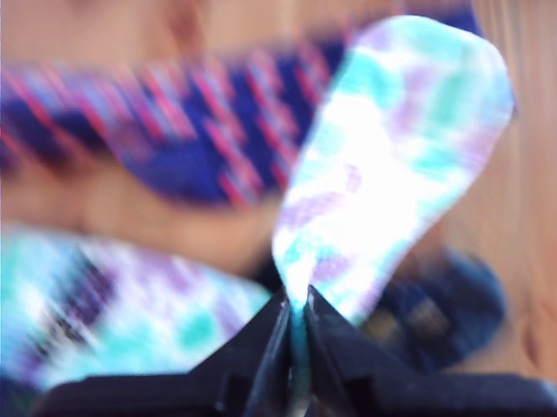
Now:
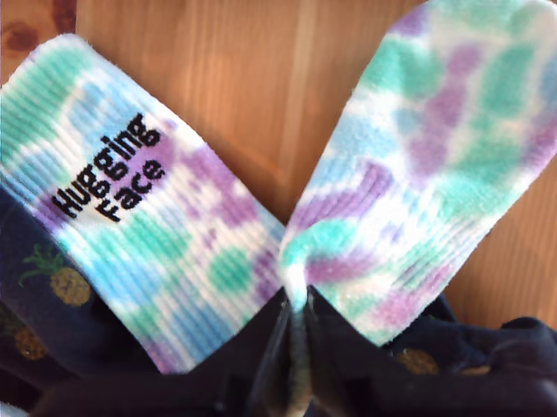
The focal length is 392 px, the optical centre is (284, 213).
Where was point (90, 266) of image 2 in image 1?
out of view
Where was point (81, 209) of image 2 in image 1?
out of view
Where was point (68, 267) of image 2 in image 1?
out of view
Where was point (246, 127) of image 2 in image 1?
hidden
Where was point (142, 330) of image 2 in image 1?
out of view
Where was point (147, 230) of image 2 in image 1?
out of view
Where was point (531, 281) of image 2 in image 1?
out of view
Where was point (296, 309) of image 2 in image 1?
moved
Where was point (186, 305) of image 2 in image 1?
out of view
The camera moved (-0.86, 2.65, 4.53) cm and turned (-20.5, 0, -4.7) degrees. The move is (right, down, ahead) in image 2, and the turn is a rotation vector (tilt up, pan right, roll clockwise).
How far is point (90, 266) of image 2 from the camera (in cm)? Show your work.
In image 1: out of view, so can't triangulate
Depth ≈ 16.7 cm
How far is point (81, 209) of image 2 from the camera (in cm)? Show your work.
In image 1: out of view, so can't triangulate
Depth ≈ 17.0 cm
